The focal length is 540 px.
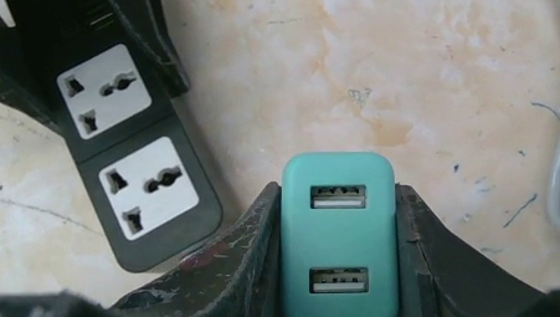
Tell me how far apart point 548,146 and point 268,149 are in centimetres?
14.5

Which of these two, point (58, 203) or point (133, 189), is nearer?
point (133, 189)

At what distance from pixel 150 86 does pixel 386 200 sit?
159mm

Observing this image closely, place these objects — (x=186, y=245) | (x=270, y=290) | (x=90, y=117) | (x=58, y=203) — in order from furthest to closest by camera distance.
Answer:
(x=58, y=203) → (x=90, y=117) → (x=186, y=245) → (x=270, y=290)

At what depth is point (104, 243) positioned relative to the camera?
0.28 meters

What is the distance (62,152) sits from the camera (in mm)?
288

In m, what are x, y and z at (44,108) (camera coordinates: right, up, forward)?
(-0.101, 0.022, 0.250)

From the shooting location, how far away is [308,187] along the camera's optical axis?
0.12m

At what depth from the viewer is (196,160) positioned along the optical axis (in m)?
0.24

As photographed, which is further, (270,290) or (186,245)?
(186,245)

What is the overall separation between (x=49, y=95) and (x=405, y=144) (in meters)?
0.17

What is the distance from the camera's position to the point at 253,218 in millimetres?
116

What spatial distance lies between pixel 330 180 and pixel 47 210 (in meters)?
0.21

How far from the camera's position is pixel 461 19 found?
0.901ft

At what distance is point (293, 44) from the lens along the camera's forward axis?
28.2 cm

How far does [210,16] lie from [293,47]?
0.156 ft

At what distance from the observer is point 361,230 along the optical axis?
115 mm

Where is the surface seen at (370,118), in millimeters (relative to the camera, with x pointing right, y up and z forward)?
(47, 20, 273)

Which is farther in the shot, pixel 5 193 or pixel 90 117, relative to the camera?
pixel 5 193

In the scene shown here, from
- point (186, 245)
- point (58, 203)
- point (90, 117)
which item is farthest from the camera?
point (58, 203)

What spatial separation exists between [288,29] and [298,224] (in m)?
0.19

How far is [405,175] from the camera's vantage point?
0.27m

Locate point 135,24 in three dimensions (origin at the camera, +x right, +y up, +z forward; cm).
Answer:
(-5.9, 5.6, 23.0)
